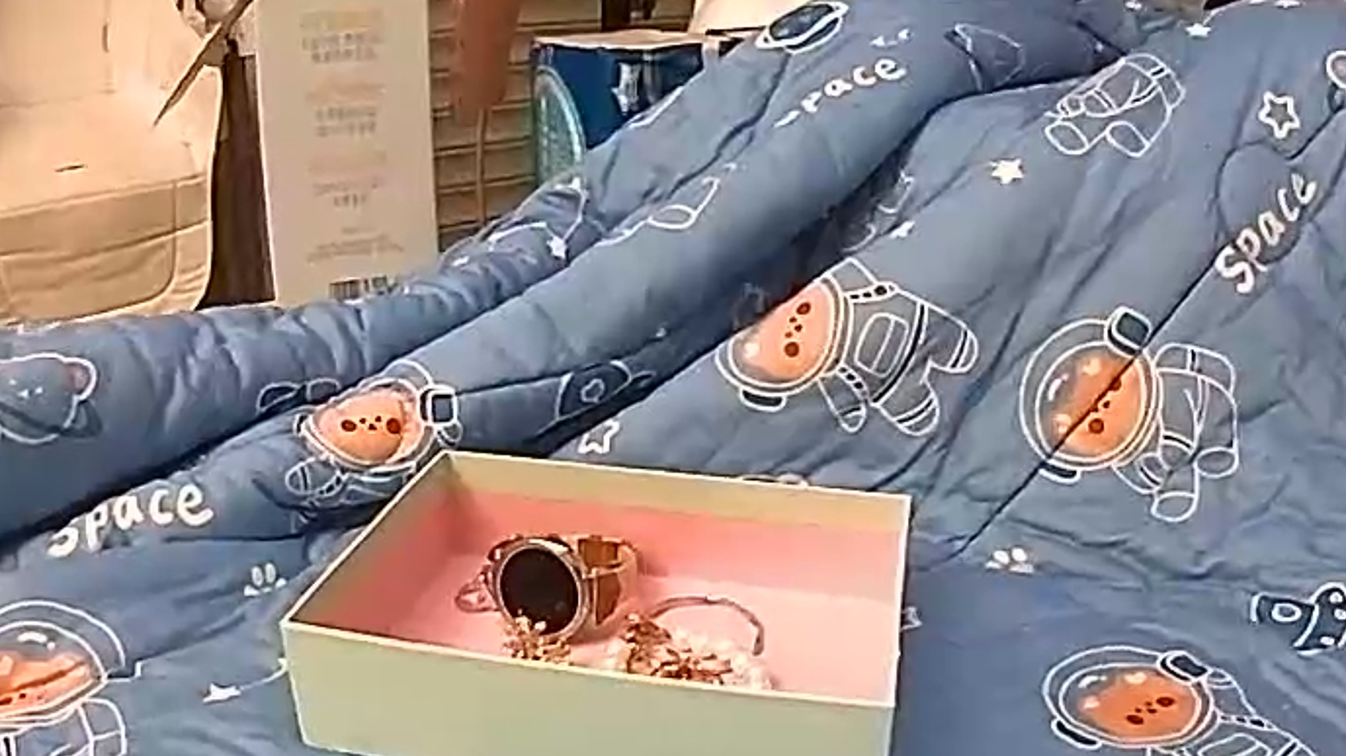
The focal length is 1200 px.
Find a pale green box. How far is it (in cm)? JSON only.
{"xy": [778, 755], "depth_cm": 35.7}
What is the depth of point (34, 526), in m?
0.436
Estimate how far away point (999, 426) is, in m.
0.548
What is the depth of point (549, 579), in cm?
44.9
